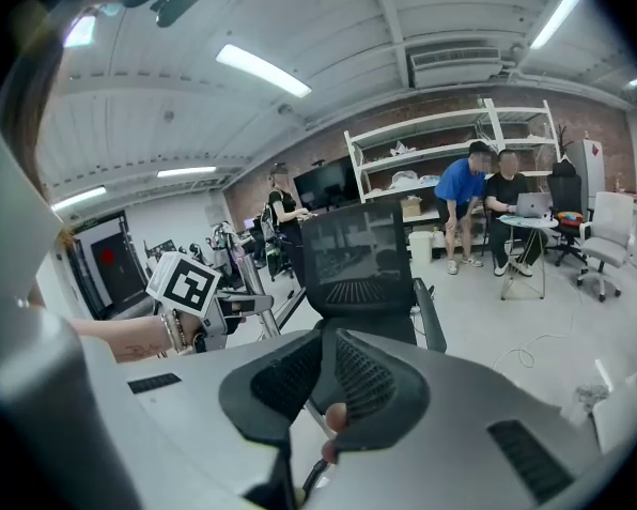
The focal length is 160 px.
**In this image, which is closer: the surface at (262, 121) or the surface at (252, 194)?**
the surface at (262, 121)

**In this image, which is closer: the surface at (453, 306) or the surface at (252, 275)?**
the surface at (252, 275)

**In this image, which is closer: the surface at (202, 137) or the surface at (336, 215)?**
the surface at (336, 215)

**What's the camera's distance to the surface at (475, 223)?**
about 6.6 ft

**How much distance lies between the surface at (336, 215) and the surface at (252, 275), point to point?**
about 1.8 ft

